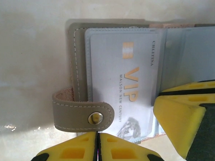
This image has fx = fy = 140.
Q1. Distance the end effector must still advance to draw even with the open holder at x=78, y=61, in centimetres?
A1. 2.6 centimetres.

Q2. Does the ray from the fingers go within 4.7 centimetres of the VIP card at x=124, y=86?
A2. Yep.

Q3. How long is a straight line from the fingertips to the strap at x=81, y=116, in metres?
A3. 0.020 metres.

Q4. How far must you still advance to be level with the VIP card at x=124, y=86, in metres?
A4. 0.026 metres.

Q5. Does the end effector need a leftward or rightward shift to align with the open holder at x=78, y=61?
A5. Left.

